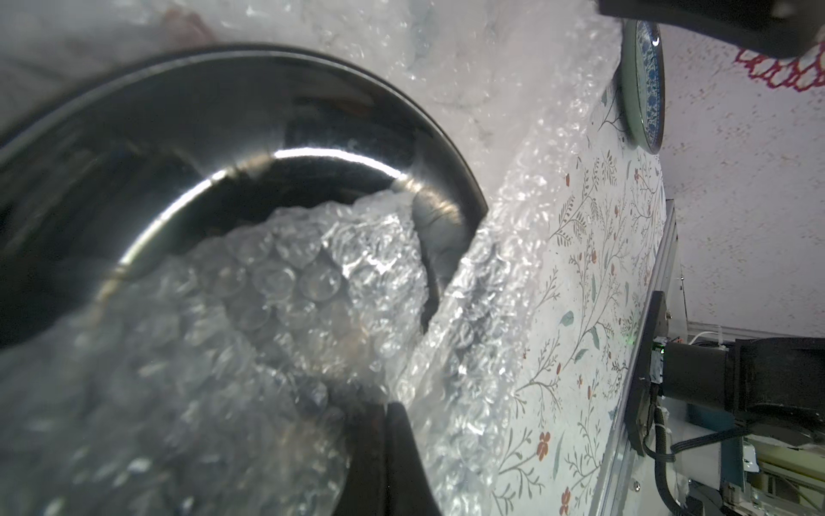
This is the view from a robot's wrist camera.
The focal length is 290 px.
Cam view up-or-down from the gripper's centerline for the glossy black plate at <224, 133>: up
fingertip-to-glossy black plate at <224, 133> lateral offset: 44 mm left
depth to the glossy black plate at <224, 133>: 72 mm
